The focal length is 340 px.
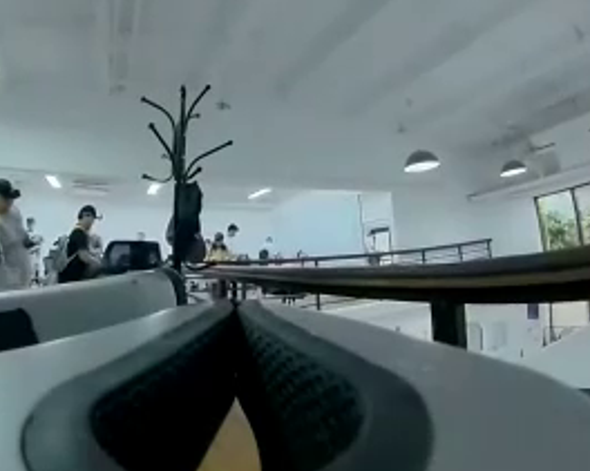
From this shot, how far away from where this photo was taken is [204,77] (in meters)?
4.716

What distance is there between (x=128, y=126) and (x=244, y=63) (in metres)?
2.225

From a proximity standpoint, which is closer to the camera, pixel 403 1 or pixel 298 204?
pixel 403 1

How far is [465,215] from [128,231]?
7.665 metres

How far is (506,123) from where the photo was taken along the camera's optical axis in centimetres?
744.4

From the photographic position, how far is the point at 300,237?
270.56 inches

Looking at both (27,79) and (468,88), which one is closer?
(27,79)

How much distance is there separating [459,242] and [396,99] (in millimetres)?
4044

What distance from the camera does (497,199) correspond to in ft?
28.576

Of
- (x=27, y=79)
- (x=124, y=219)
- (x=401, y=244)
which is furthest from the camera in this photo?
(x=401, y=244)

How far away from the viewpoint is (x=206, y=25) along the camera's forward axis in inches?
142.13

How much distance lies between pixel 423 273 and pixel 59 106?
5.782 metres

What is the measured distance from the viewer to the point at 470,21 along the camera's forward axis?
402.9cm

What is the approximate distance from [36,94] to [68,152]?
113.5cm

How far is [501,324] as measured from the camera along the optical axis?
9229 mm

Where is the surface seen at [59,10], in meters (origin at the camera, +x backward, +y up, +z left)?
(-2.678, 2.489, 2.725)

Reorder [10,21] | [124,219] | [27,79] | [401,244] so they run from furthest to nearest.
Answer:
[401,244] → [124,219] → [27,79] → [10,21]

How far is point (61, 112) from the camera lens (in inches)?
171.50

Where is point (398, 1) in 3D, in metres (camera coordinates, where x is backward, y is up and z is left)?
(-3.599, 2.868, -1.468)

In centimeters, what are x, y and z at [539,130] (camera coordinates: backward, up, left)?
(-722.0, 210.4, -598.0)

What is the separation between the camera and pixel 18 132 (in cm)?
410.9

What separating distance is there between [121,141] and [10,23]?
255.2 centimetres

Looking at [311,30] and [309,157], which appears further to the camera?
[309,157]
